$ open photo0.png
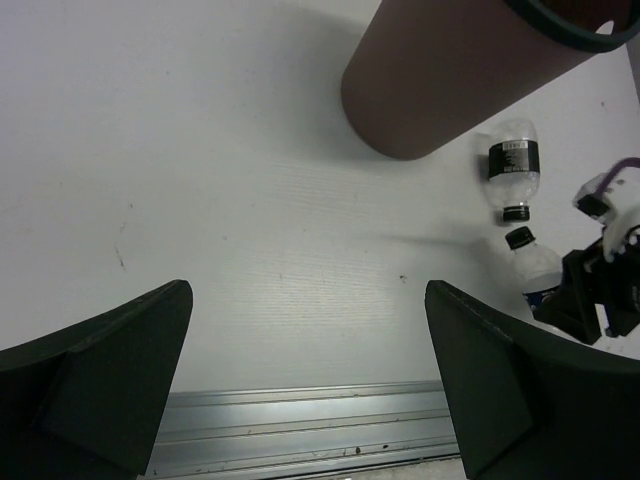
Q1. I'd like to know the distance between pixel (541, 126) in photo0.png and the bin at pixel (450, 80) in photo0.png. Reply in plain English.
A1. Taking depth into account, pixel (541, 126) in photo0.png and the bin at pixel (450, 80) in photo0.png are 13.7 inches apart.

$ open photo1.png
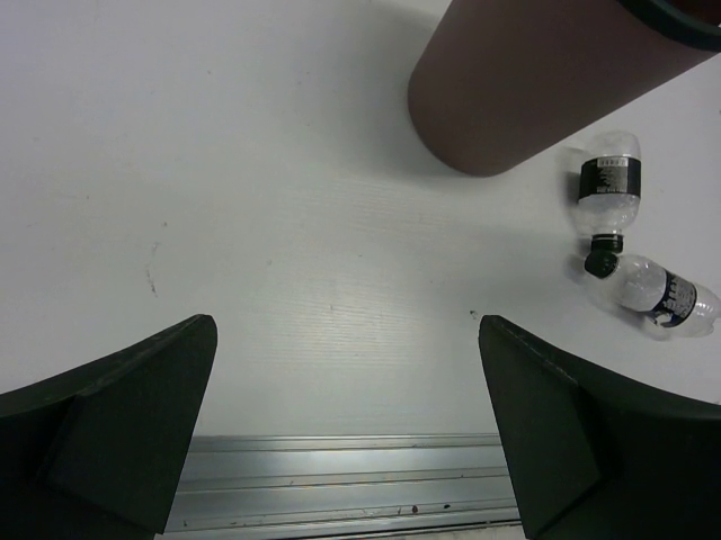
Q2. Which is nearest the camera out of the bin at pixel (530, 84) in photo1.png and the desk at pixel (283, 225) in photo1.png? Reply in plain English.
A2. Between the bin at pixel (530, 84) in photo1.png and the desk at pixel (283, 225) in photo1.png, the one that comes first in depth is the bin.

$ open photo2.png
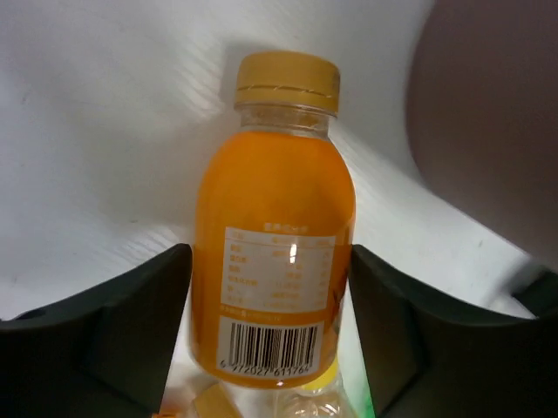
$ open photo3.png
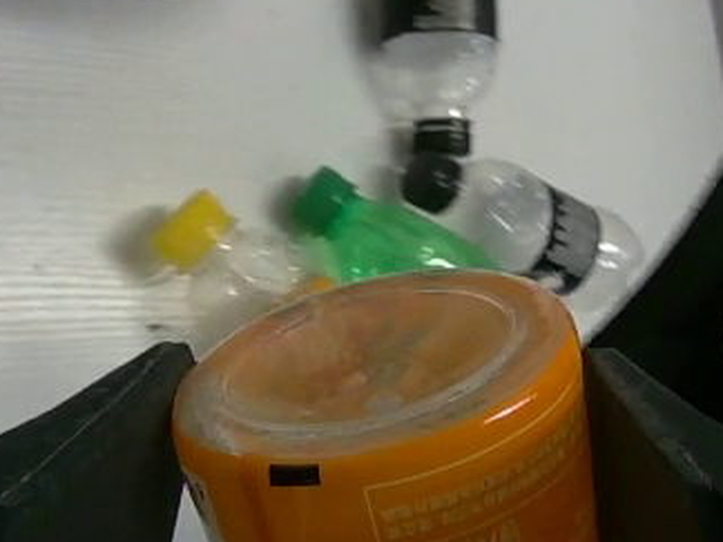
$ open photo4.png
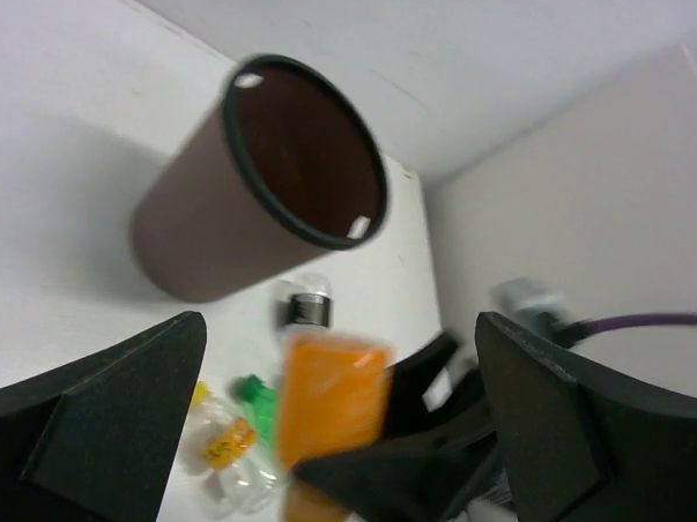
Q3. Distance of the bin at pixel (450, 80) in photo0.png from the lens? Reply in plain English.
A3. The distance between the lens and the bin at pixel (450, 80) in photo0.png is 13.1 inches.

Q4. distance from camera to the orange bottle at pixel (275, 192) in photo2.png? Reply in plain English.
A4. The photo places the orange bottle at pixel (275, 192) in photo2.png at a depth of 4.4 inches.

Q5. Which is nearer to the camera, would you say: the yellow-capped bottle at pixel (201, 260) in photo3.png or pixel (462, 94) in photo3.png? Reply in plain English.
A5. Of pixel (462, 94) in photo3.png and the yellow-capped bottle at pixel (201, 260) in photo3.png, the one nearer the lens is the yellow-capped bottle at pixel (201, 260) in photo3.png.

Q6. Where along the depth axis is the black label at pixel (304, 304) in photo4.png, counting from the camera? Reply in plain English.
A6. The distance from the camera to the black label at pixel (304, 304) in photo4.png comes out to 23.7 inches.

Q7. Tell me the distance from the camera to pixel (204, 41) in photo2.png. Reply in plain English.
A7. Pixel (204, 41) in photo2.png appears at a camera distance of 5.2 inches.

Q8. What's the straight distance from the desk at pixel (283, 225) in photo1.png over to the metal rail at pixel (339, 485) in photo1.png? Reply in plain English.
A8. The distance of the desk at pixel (283, 225) in photo1.png from the metal rail at pixel (339, 485) in photo1.png is about 9.0 inches.

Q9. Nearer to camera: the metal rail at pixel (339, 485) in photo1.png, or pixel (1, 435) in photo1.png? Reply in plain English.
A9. Between the metal rail at pixel (339, 485) in photo1.png and pixel (1, 435) in photo1.png, the one more in the foreground is pixel (1, 435) in photo1.png.

